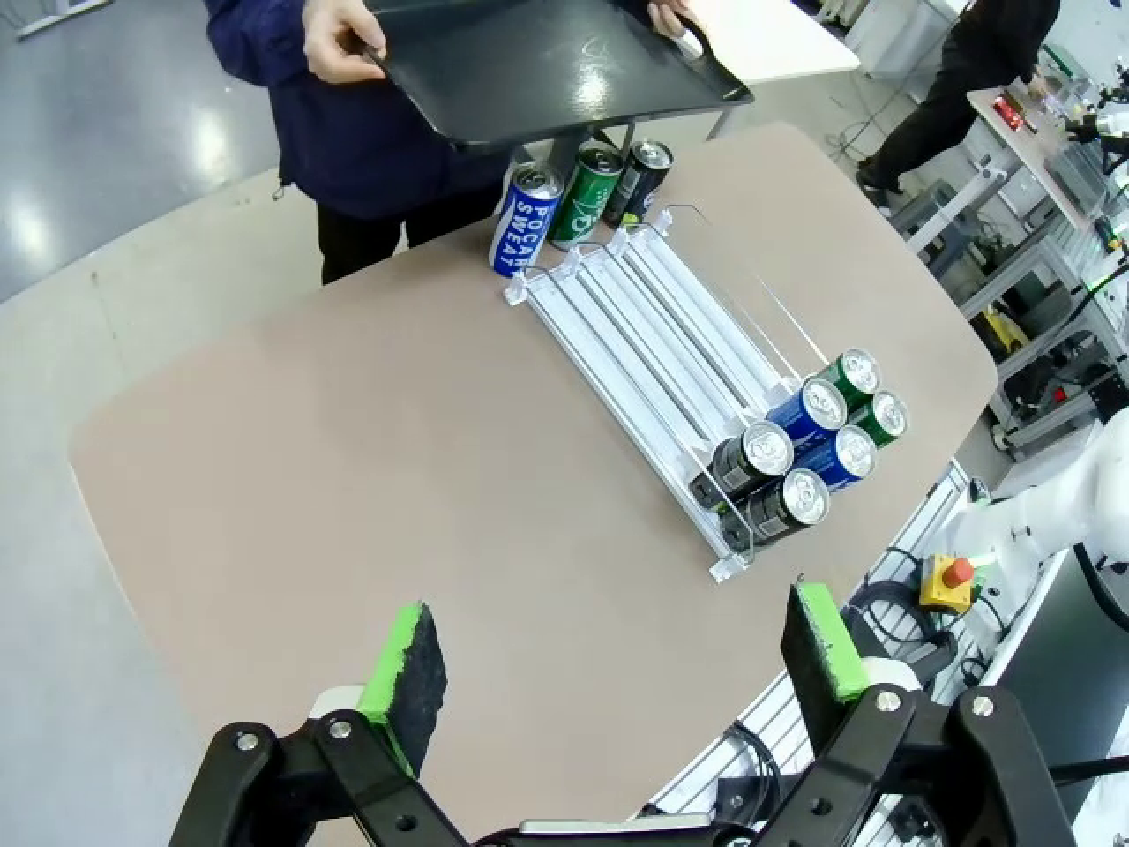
Operator: width of the blue can at column 535, row 184 (millimeters)? Roughly is fine. Say it as you would aloud.
Robot: forty-eight millimetres
Operator: which of the blue can at column 535, row 184 and the can rack at column 667, row 353 does the camera see from farther away
Robot: the can rack
Operator: how far the can rack at column 667, row 353 from the blue can at column 535, row 184
Report lengths in millimeters. Roughly is fine. Say it as you would aloud.
Robot: two hundred thirty-eight millimetres
